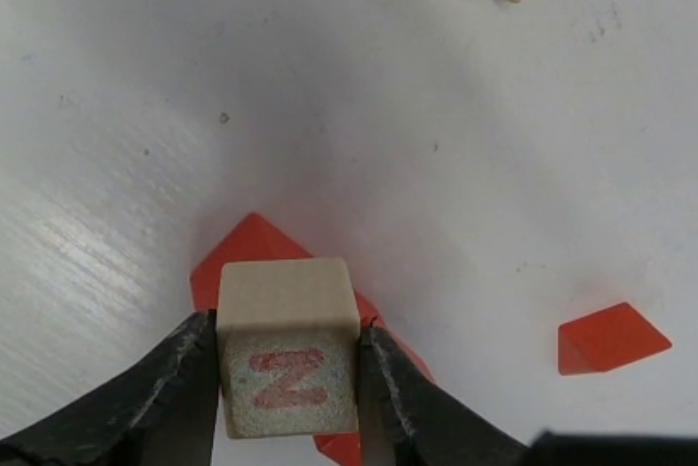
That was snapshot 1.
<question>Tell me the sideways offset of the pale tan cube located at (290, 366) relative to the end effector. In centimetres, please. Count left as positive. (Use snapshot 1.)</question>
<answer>-0.1</answer>
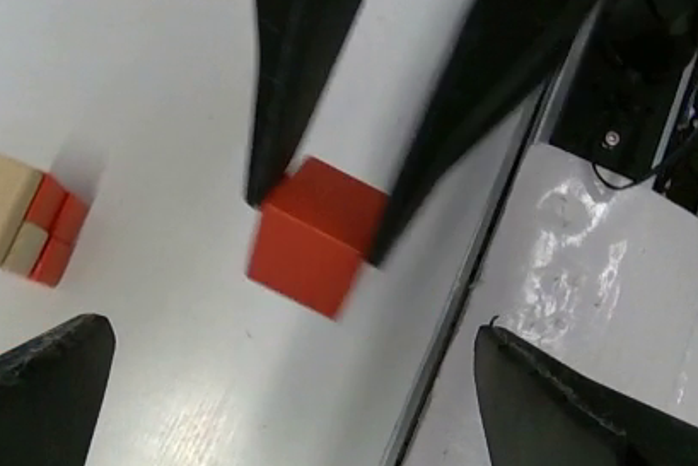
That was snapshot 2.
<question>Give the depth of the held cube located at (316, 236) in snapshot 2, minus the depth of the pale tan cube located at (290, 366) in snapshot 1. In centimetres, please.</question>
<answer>3.6</answer>
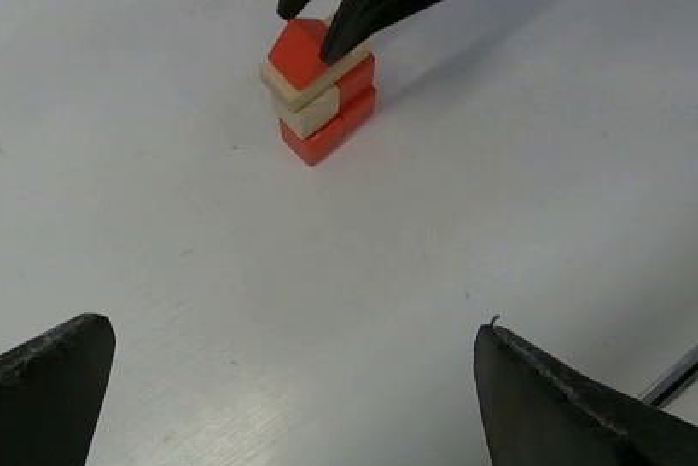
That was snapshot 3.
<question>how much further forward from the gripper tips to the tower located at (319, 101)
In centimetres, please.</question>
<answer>23.7</answer>
